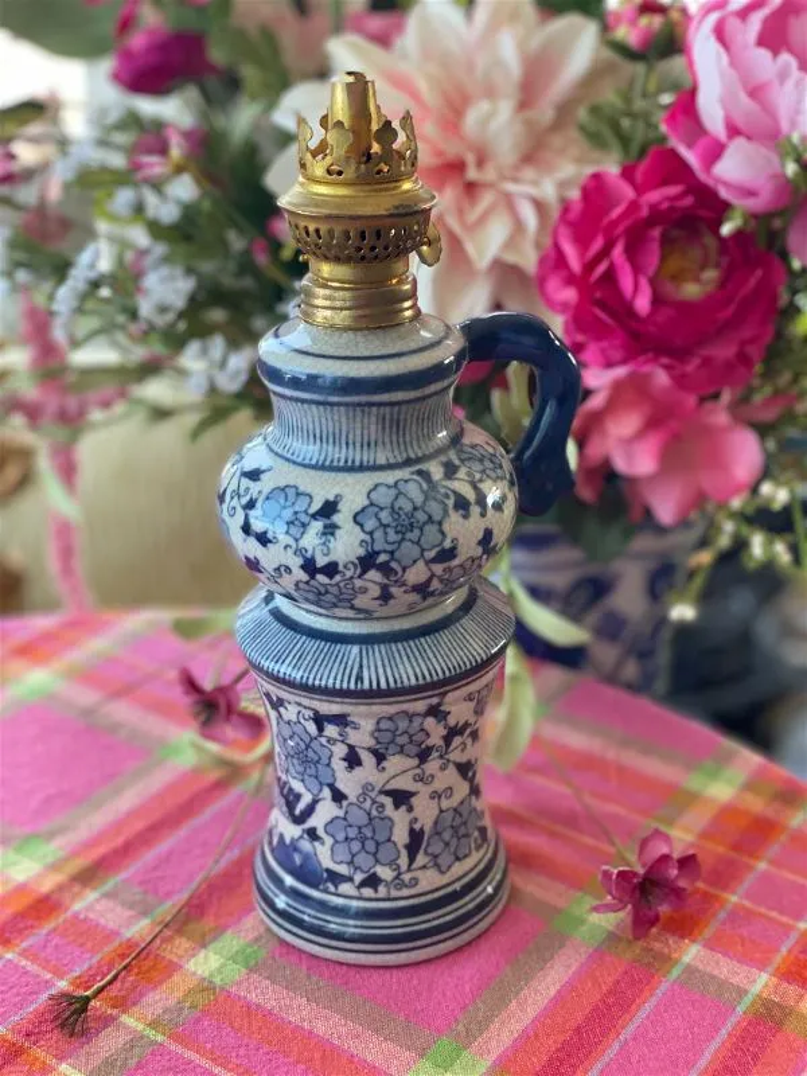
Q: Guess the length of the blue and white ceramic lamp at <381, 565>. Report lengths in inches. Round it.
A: 10
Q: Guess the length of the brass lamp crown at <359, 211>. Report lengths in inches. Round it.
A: 3
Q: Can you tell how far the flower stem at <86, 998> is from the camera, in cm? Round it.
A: 53
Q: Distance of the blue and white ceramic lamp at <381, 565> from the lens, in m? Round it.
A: 0.50
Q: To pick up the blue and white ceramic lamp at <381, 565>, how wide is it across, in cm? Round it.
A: 9
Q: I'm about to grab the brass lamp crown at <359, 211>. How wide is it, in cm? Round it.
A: 4
